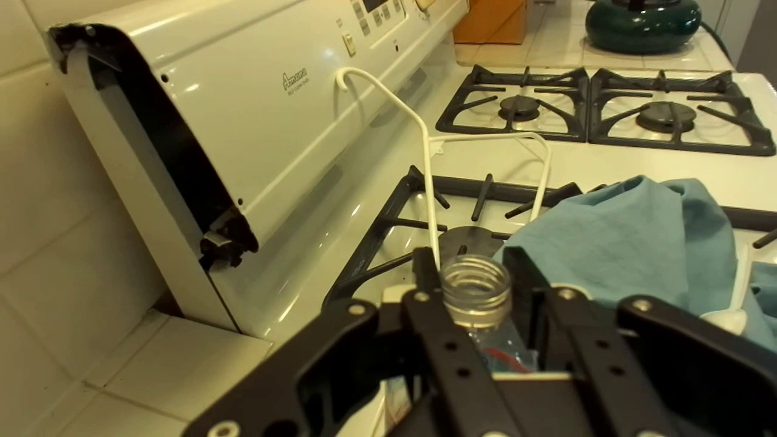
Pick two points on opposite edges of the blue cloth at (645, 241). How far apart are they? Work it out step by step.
Real size ≈ 16.8 cm
Edge pixels: (521, 229), (735, 251)
Size in the image = sqrt((735 - 521)^2 + (251 - 229)^2) = 215 px
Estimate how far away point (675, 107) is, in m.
0.713
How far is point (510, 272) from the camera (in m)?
0.157
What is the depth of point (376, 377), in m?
0.121
